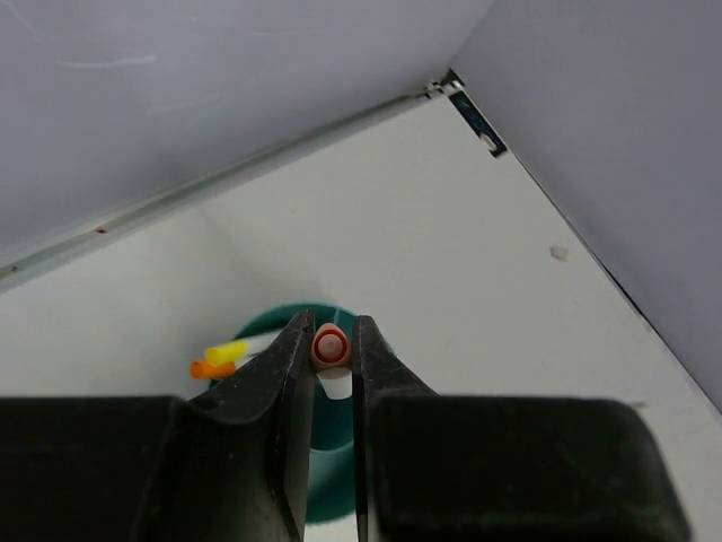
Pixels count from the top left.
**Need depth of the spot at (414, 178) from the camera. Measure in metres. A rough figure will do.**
0.54 m

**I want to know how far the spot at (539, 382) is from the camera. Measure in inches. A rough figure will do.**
20 in

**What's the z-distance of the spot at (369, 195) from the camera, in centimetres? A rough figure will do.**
50 cm

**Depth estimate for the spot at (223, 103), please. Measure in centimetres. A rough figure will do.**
39 cm

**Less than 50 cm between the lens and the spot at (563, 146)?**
no

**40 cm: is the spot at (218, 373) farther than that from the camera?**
no

